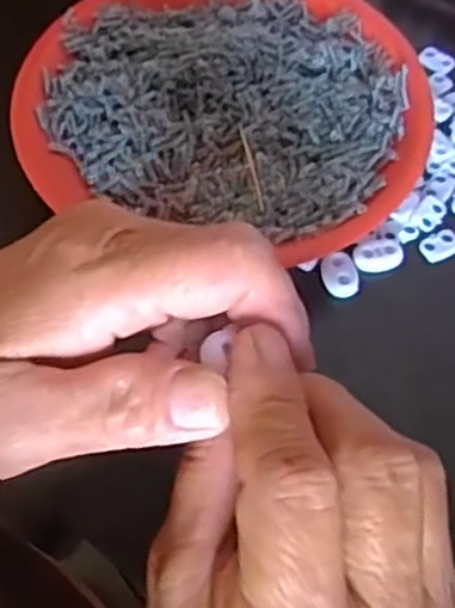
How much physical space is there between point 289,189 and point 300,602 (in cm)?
23.6

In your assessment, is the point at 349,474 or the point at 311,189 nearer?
the point at 349,474

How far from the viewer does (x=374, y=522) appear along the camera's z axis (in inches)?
6.76

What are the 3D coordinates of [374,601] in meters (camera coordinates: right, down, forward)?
(0.032, 0.066, 0.170)

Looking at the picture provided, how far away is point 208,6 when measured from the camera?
0.425 metres

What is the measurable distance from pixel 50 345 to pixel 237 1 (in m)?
0.299

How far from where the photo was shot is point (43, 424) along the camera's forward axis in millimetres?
179

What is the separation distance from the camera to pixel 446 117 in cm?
40.8

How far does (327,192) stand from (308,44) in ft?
0.312

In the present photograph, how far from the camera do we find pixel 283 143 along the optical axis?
1.277ft

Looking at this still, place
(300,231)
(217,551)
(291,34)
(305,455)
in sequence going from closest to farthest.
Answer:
(305,455), (217,551), (300,231), (291,34)

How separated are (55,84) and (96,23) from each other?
0.045 m

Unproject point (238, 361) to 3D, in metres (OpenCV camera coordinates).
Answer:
(0.003, 0.014, 0.190)

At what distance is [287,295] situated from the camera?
198 millimetres

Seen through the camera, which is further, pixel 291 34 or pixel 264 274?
pixel 291 34

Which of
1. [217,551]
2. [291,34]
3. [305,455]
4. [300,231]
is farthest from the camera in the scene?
[291,34]

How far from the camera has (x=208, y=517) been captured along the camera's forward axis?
19.5cm

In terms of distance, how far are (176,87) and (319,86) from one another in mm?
72

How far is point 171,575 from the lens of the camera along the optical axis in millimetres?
192

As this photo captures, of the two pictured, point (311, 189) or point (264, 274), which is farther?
point (311, 189)

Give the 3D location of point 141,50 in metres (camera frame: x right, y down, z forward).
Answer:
(-0.044, -0.129, 0.408)

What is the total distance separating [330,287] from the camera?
353 millimetres
